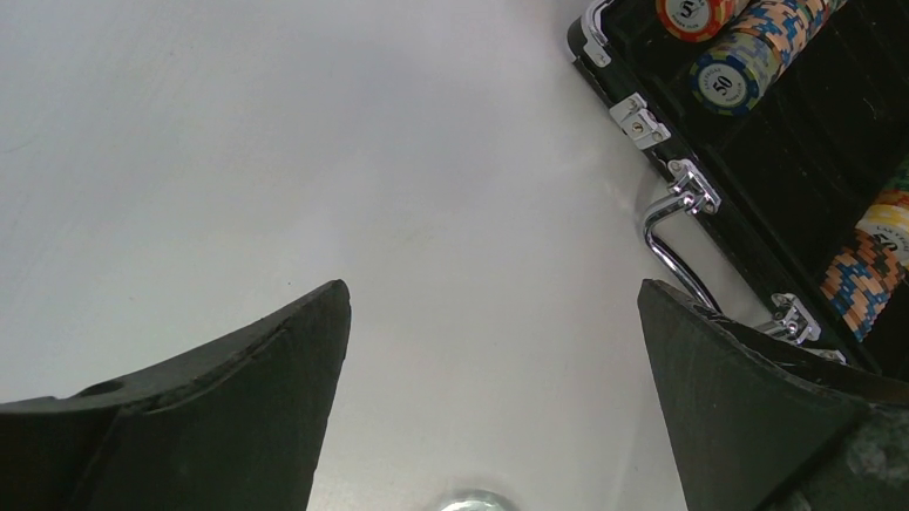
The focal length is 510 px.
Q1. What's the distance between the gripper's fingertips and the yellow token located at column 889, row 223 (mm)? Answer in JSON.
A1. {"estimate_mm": 273}

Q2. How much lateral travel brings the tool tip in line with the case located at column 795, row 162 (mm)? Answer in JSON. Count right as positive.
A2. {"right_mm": 184}

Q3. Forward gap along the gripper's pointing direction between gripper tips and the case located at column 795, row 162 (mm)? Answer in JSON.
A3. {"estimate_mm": 147}

